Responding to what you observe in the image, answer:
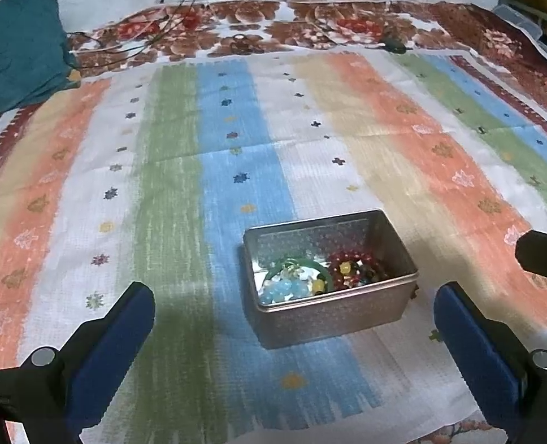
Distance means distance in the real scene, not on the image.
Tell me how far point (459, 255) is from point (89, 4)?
1219 mm

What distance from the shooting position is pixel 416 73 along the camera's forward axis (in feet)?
2.453

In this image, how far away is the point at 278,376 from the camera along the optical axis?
27.8 cm

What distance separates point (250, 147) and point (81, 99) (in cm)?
45.7

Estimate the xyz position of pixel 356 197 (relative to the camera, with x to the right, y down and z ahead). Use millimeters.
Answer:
(108, -31, 443)

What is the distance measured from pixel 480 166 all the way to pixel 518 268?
208 mm

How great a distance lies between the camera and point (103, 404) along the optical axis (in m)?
0.073

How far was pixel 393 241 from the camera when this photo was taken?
325 mm

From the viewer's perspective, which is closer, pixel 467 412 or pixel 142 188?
pixel 467 412

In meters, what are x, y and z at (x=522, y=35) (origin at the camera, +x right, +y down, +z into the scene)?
(0.918, -0.671, 0.896)

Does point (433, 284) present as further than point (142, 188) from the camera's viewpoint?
No

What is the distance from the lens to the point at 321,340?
305mm

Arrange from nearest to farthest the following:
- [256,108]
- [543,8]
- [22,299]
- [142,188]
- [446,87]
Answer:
[22,299] < [142,188] < [256,108] < [446,87] < [543,8]

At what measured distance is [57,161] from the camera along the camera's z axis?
1.666 ft

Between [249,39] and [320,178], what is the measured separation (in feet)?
1.978

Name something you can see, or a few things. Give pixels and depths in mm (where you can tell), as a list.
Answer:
- light blue bead bracelet [282,291]
- teal cloth [5,55]
- striped cloth [186,179]: 472 mm
- green bangle [316,267]
- open metal tin [333,318]: 286 mm

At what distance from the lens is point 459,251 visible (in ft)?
1.226

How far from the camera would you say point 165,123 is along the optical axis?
579mm
